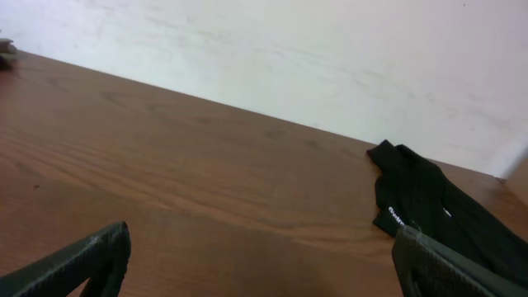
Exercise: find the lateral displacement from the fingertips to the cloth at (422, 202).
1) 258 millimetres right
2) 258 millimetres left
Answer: 1) 258 millimetres right
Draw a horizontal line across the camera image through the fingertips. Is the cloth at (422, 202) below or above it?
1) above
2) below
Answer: 1) above
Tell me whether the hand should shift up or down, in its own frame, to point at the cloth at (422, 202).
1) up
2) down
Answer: 2) down
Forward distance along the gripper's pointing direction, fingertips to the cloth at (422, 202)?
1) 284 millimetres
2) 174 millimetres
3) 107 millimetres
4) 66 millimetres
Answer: 1) 284 millimetres
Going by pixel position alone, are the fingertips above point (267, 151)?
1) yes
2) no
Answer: 2) no
